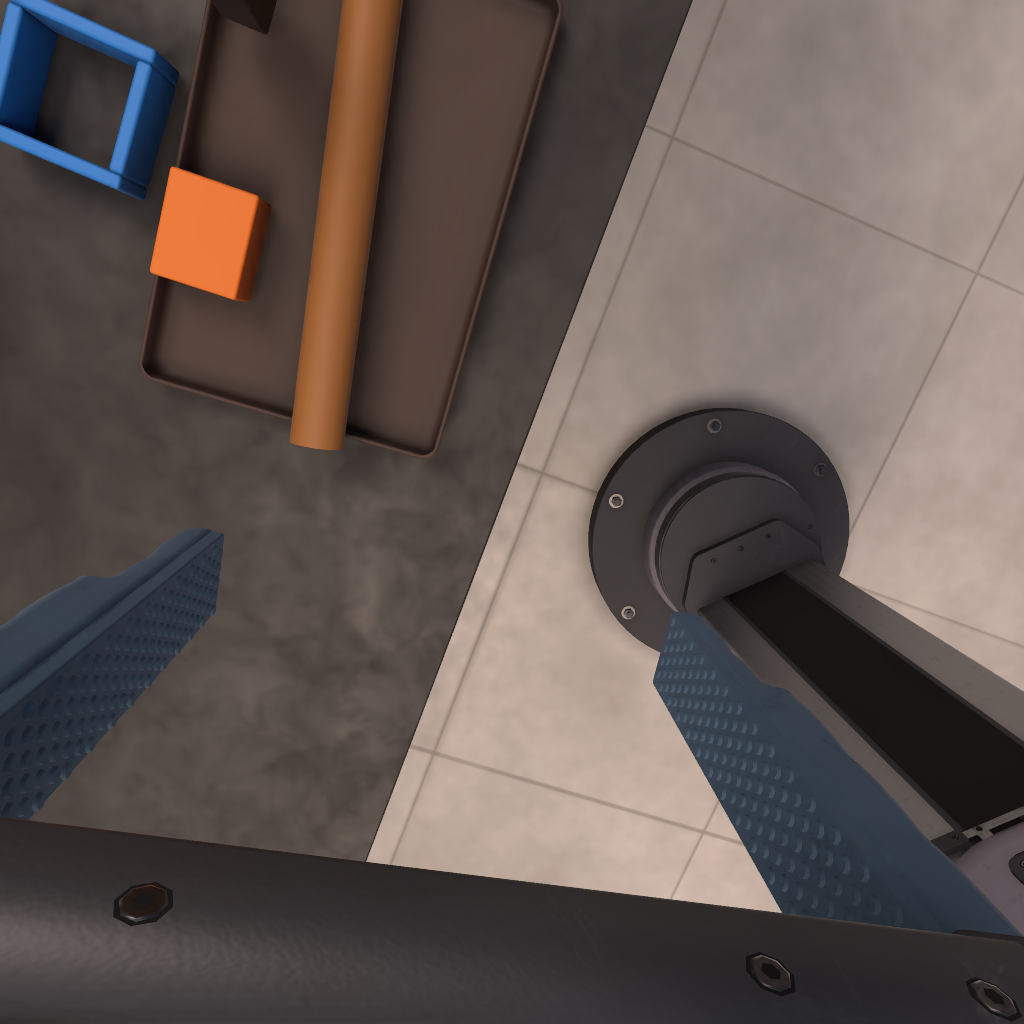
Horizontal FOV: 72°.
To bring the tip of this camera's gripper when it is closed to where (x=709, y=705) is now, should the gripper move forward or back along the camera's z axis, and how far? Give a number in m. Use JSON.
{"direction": "back", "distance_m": 0.034}

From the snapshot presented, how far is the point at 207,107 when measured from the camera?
0.42m

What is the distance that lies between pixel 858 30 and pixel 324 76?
1.13 meters

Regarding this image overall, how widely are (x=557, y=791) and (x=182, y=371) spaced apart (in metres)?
1.23

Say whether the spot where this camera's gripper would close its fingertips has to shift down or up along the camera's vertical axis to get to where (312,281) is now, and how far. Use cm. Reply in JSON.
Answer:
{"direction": "up", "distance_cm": 16.1}

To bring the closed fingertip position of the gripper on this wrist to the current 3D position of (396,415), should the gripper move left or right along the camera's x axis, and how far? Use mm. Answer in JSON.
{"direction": "left", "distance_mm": 58}

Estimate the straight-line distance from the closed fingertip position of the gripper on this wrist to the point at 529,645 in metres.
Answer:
1.19

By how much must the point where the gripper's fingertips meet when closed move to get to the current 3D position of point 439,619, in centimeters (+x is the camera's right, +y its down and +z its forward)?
(-3.3, 4.8, 29.9)

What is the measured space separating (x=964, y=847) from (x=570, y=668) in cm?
81.8

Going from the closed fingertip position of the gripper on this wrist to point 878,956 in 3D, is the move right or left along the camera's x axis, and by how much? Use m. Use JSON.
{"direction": "right", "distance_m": 0.057}

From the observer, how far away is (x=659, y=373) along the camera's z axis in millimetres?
1262

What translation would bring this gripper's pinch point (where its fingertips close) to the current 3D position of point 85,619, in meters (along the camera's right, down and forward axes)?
(-0.060, -0.009, -0.075)

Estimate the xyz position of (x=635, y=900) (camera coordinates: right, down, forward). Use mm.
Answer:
(13, 41, 75)

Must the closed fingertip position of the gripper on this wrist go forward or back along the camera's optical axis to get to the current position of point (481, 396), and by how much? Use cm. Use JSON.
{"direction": "forward", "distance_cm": 26.4}

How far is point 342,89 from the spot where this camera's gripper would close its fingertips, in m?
0.33

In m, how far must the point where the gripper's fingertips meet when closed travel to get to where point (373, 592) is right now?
0.30

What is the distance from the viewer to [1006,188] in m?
1.23

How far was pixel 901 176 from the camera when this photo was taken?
121.0 centimetres

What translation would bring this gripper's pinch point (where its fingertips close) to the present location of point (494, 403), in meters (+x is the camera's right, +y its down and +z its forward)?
(0.007, -0.101, 0.265)

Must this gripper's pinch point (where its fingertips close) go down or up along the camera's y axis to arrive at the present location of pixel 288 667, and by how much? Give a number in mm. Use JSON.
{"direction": "down", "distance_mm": 82}
